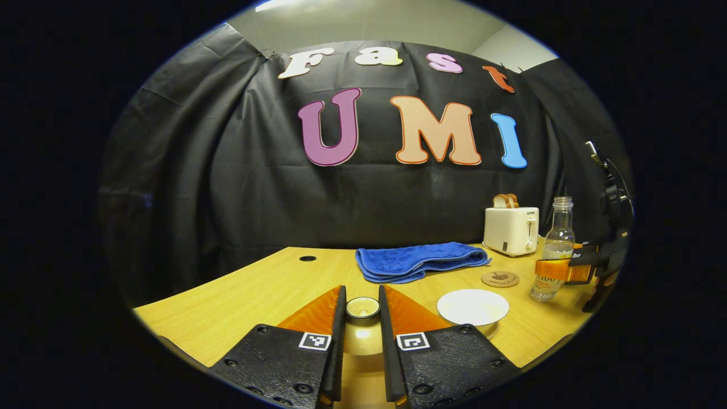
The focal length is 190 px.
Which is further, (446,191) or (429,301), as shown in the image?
(446,191)

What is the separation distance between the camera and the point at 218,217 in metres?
0.489

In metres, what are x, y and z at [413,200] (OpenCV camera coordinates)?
(0.178, -0.028, 0.619)

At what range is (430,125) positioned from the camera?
564 mm

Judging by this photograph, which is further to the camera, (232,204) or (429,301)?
(232,204)

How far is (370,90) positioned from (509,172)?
0.676m

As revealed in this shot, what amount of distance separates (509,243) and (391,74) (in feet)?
2.791

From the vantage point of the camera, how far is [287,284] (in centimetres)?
32.9

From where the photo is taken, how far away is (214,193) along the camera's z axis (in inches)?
18.64

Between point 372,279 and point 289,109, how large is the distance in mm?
784

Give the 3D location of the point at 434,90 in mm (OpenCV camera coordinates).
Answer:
(299, -557, 563)

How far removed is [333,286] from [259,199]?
491 millimetres

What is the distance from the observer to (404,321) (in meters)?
0.087

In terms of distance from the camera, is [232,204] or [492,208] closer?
[232,204]

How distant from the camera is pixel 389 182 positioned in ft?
2.029

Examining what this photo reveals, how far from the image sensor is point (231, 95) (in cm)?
46.9

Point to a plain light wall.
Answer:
(363, 25)

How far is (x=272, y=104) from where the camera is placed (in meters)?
0.624

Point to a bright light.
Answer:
[278,1]
